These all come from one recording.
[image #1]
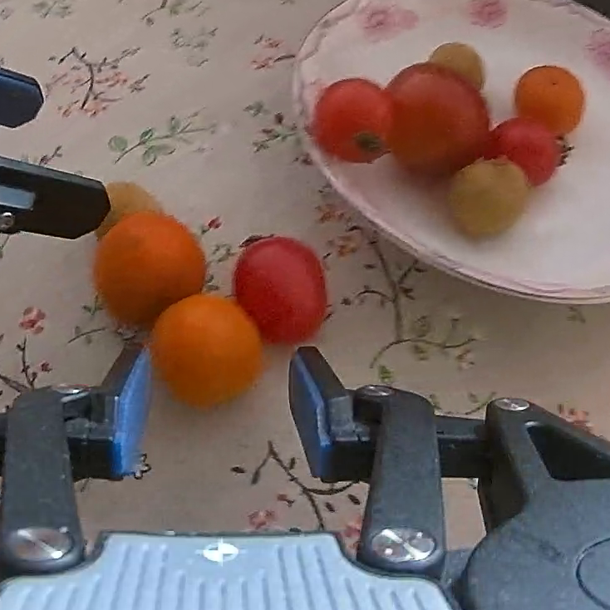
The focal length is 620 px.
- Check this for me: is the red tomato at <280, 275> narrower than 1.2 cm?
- No
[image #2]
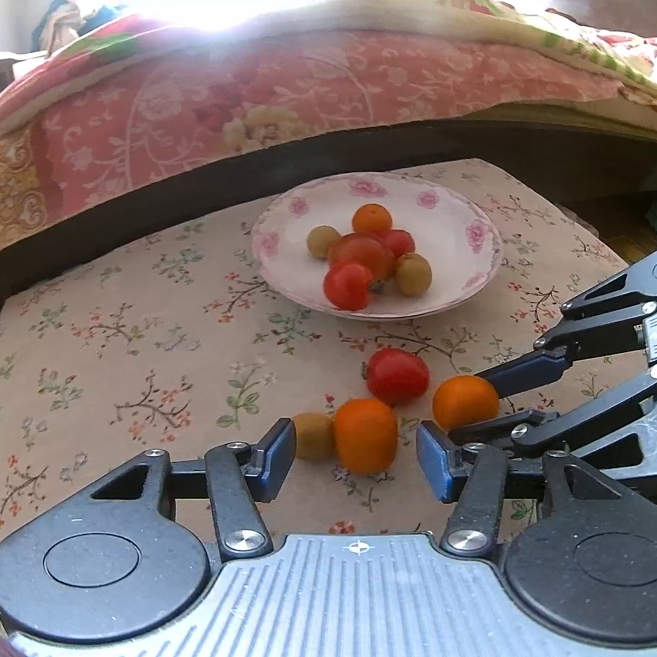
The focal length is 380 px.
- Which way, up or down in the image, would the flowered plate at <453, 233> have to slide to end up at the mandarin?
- Down
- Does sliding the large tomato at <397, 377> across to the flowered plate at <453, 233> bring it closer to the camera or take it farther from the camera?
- Farther
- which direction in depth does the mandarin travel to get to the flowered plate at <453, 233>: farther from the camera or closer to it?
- Farther
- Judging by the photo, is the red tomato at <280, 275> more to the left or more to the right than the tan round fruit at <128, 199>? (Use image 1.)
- Right
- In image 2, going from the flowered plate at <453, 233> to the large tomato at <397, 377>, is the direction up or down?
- Down
